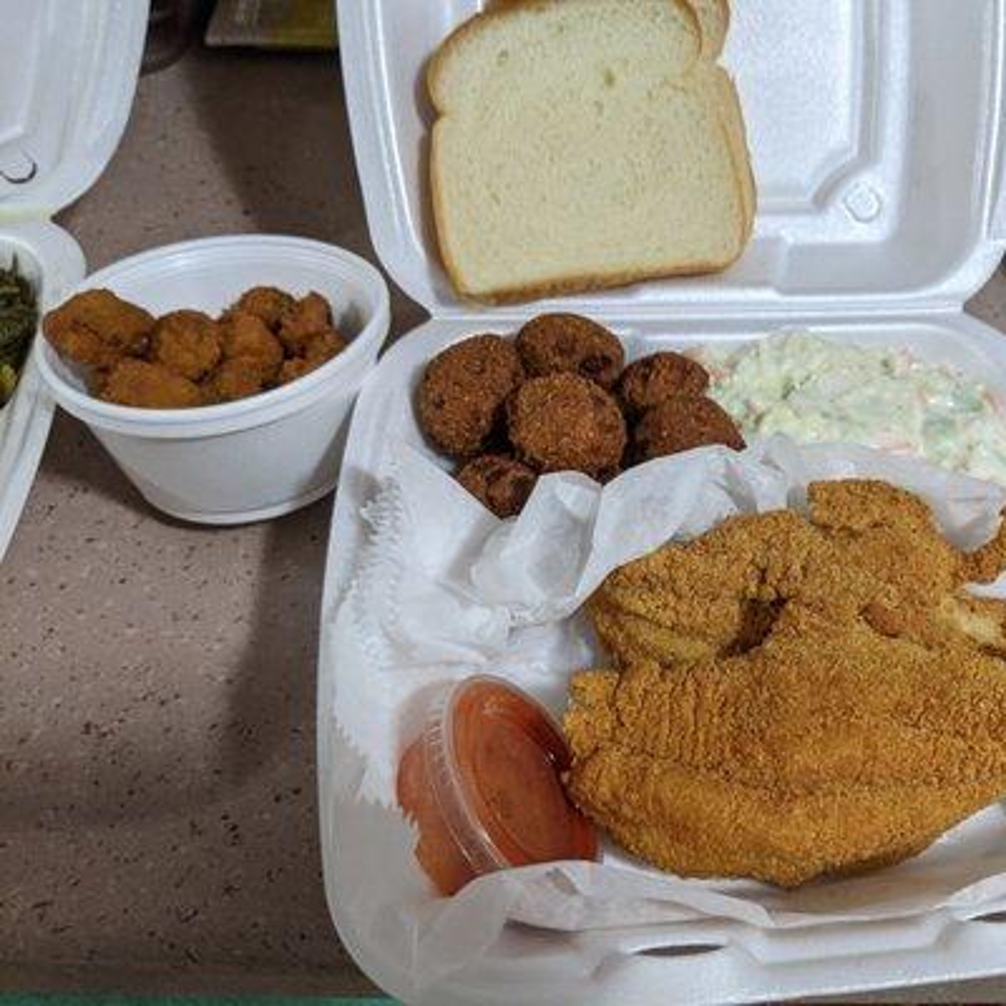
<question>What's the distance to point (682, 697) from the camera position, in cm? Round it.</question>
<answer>It's roughly 40 cm from the lens.</answer>
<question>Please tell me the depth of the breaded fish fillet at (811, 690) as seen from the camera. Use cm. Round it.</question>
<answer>Roughly 39 cm.</answer>
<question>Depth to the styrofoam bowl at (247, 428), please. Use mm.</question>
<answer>Maybe 428 mm.</answer>
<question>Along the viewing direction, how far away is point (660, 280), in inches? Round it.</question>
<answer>Depth: 21 in.</answer>
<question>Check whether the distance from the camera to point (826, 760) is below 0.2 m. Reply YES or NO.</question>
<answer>NO</answer>
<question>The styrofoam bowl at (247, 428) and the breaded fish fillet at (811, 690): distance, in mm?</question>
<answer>Roughly 167 mm.</answer>
